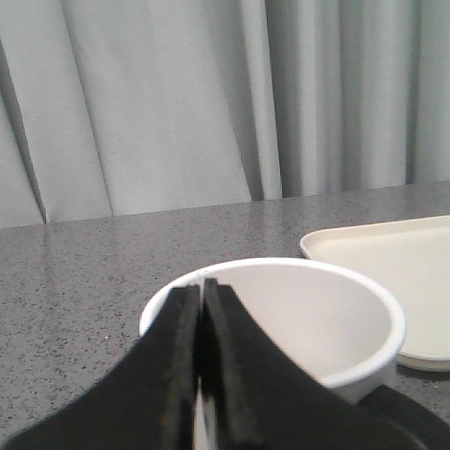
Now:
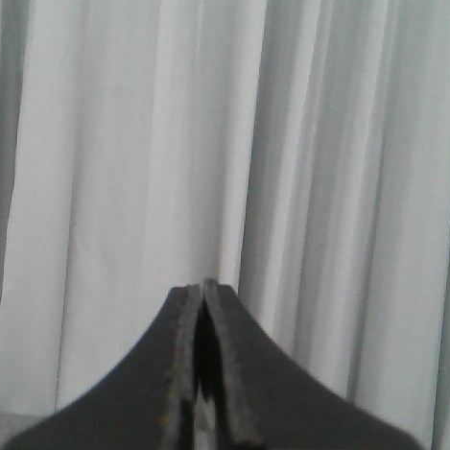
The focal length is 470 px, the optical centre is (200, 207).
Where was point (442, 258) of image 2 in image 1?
out of view
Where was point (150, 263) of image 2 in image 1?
[165, 42]
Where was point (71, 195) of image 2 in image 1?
out of view
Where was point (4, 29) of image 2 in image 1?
out of view
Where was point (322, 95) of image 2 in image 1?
out of view
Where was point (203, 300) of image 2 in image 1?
on the gripper
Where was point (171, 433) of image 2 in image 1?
on the gripper
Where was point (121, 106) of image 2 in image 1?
out of view
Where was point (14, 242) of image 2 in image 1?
[14, 48]
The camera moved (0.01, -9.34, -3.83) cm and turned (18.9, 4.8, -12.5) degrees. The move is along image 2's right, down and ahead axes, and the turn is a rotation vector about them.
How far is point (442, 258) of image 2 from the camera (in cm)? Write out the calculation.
In image 1: out of view, so can't triangulate
Depth: about 69.6 cm
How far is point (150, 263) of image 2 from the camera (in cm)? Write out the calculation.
In image 1: (165, 42)
Lens distortion: small
Without the rotation = (165, 42) rotated by (-18.9, -4.8, 12.5) degrees = (147, 194)
Parallax in y = 194 - 263 = -69 px
Pixels from centre = 194 - 207 = -13 px
Depth = (focal length * move down - pixels from centre * move ahead) / parallax = (470 * (-9.34) - (-13) * (-3.83)) / (-69) = (-4389.8 - 49.79) / (-69) = -4439.59 / (-69) = 64.3 cm
